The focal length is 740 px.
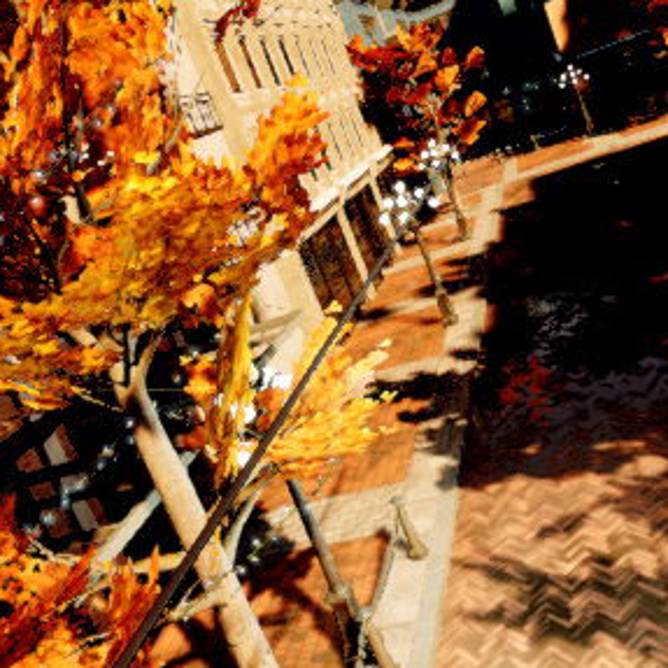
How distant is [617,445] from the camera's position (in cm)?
1114

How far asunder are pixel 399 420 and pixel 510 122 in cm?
3991

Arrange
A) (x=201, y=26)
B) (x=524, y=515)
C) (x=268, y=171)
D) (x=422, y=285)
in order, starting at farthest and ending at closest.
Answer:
(x=422, y=285), (x=201, y=26), (x=524, y=515), (x=268, y=171)

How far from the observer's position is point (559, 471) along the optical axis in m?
11.1

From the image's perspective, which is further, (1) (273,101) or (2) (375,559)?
(1) (273,101)

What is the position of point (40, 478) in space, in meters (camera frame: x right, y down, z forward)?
(-3.77, 1.78, 10.04)

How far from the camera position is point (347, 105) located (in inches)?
1067

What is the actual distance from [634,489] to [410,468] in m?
3.66

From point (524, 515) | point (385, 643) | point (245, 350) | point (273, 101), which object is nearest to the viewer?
point (245, 350)

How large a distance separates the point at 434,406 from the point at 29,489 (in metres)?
7.23

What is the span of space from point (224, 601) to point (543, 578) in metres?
4.08

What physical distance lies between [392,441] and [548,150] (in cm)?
2827

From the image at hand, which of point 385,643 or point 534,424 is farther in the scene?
point 534,424

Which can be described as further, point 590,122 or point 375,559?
point 590,122

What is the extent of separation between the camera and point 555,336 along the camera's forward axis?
15613 mm

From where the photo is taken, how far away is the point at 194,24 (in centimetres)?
1647

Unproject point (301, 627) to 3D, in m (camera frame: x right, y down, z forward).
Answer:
(-0.40, 3.60, 10.07)

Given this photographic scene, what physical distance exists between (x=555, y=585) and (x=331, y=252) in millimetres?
13490

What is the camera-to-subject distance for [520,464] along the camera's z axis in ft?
38.4

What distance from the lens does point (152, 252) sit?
15.7ft

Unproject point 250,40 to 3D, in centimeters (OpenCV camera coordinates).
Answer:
(-230, -813, 1960)

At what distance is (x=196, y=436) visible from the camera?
788cm

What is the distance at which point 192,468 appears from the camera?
14.3 metres
